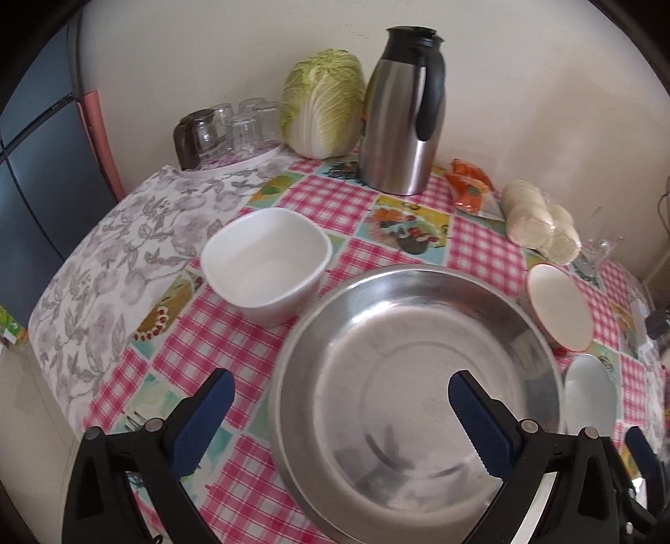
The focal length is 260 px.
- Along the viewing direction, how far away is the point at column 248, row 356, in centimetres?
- The camera is 22.4 centimetres from the point at column 248, row 356.
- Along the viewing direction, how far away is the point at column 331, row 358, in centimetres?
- The camera is 20.0 centimetres from the point at column 331, row 358.
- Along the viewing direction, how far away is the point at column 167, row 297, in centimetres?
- The camera is 25.5 centimetres from the point at column 167, row 297.
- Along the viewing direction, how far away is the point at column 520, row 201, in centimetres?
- The camera is 30.6 centimetres from the point at column 520, row 201.
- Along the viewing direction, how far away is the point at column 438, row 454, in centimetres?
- The camera is 15.8 centimetres from the point at column 438, row 454.
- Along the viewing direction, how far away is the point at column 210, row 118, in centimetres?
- The camera is 38.3 centimetres from the point at column 210, row 118.
